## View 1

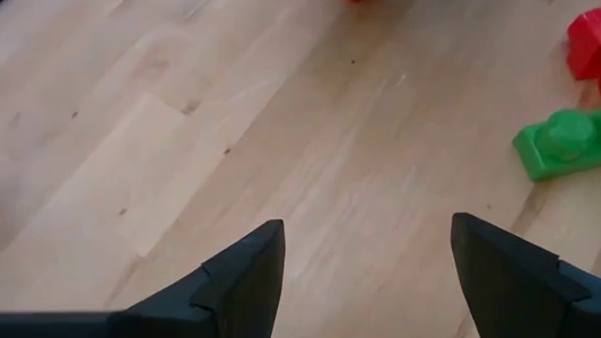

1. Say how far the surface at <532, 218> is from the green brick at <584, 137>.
approximately 5.7 cm
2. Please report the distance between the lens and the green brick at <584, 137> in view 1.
approximately 19.4 cm
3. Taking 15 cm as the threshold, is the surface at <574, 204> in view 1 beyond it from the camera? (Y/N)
Y
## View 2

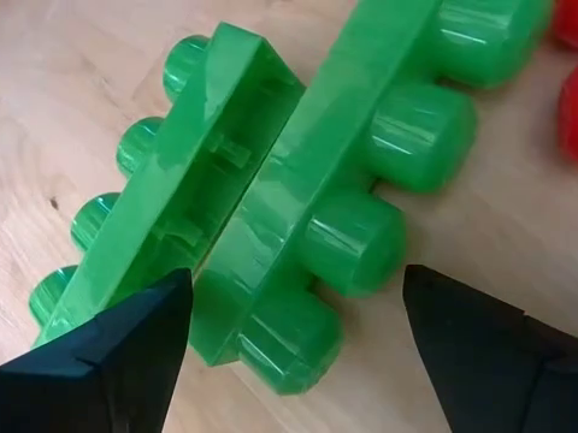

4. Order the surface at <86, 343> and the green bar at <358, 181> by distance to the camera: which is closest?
the surface at <86, 343>
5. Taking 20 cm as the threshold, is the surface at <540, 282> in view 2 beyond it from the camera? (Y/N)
N
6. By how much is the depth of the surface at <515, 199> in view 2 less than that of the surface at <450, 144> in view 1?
14.5 cm
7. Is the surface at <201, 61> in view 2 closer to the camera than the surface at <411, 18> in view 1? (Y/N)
Y
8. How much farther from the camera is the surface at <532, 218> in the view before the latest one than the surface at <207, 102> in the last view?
11.6 cm
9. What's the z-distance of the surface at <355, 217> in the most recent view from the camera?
approximately 8.8 cm
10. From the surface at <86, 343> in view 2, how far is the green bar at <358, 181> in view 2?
approximately 6.9 cm
